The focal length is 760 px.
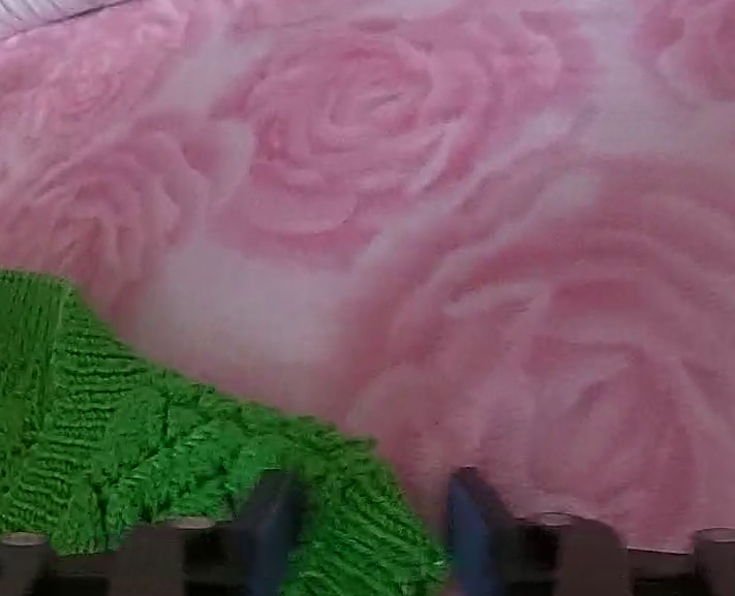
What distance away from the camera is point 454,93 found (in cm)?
26.0

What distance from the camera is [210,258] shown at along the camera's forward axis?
254mm

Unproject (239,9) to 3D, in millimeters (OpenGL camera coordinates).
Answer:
(-63, 143, -359)

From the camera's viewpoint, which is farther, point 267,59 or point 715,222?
point 267,59

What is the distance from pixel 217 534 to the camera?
97mm

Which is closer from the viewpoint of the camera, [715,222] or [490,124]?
[715,222]

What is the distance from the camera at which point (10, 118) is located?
39.3 cm

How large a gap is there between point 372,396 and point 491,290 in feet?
0.138

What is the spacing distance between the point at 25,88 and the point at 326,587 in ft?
1.252

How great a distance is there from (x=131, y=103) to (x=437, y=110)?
16.1 cm

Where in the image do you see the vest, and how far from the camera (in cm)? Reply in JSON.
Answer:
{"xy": [3, 412], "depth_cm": 22.1}

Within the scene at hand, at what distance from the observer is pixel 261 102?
30.1 centimetres

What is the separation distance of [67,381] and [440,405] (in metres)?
0.109

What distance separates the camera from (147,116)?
1.080ft

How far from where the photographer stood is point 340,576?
13.7 cm

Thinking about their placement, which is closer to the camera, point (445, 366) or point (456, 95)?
point (445, 366)

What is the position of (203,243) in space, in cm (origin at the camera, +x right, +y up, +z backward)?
(-5.6, 1.9, -26.0)

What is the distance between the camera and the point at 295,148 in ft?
0.898
